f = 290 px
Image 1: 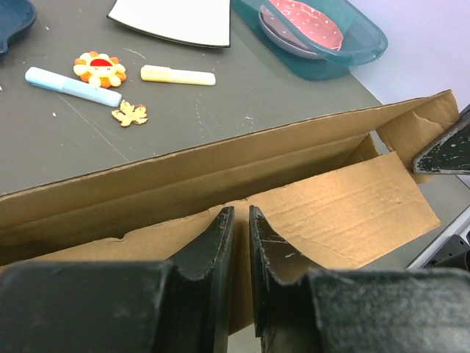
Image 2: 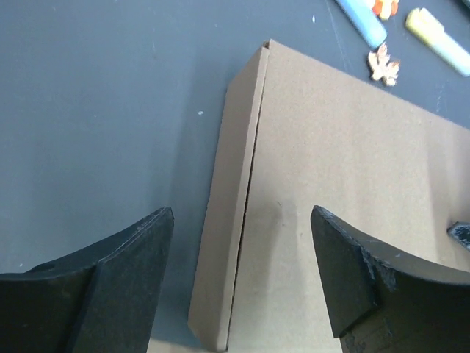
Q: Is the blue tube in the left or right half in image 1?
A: left
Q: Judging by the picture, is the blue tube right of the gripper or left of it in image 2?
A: right
